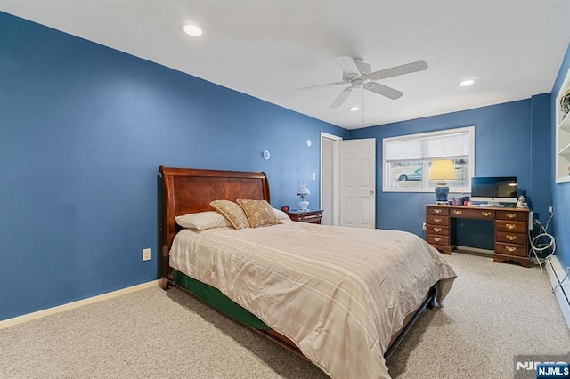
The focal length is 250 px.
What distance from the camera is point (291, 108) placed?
4.41m

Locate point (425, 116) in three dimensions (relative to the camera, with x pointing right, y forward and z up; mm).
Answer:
(2667, 4785, 1397)

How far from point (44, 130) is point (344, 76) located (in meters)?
2.79

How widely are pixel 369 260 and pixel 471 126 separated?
4.12 metres

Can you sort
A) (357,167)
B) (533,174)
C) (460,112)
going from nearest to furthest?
(533,174) → (460,112) → (357,167)

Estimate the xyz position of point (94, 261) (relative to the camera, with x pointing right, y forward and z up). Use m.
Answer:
(-1.84, 2.44, -0.69)

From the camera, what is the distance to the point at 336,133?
5.62 meters

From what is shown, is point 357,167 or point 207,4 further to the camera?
point 357,167

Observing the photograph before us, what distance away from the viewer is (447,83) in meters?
3.28

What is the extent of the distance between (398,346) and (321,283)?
90cm

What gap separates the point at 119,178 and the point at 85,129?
0.54 meters

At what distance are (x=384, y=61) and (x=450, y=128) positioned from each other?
105 inches

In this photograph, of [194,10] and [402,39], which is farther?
[402,39]

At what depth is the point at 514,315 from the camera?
216 centimetres

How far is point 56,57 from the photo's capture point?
7.35 feet

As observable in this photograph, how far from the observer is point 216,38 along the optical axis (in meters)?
2.33

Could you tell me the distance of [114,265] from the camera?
2.56 meters

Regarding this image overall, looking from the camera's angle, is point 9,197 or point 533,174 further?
point 533,174

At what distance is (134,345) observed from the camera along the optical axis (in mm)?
1771

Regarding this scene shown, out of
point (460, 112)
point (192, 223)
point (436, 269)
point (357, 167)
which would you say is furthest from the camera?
point (357, 167)

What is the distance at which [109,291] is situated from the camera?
2.53 m

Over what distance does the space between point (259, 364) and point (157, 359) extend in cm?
67

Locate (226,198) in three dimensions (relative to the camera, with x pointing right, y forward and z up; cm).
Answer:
(-78, 337, -13)
